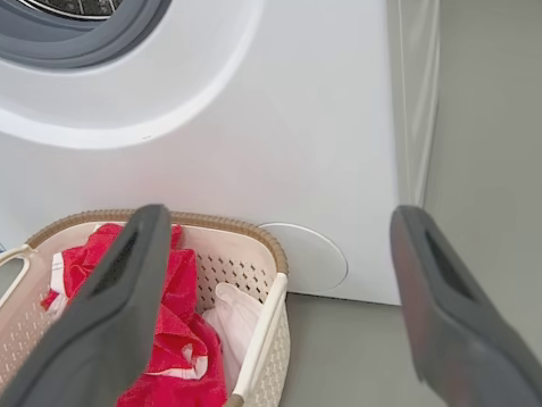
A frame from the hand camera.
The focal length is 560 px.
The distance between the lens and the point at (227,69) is 0.433m.
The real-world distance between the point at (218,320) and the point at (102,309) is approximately 0.507m.
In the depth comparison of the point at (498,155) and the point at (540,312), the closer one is the point at (540,312).
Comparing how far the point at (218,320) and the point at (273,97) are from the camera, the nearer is the point at (273,97).
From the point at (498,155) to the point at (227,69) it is 0.468m.
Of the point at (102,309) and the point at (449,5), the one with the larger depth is the point at (449,5).
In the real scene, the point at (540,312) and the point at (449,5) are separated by 0.747m, point to point.
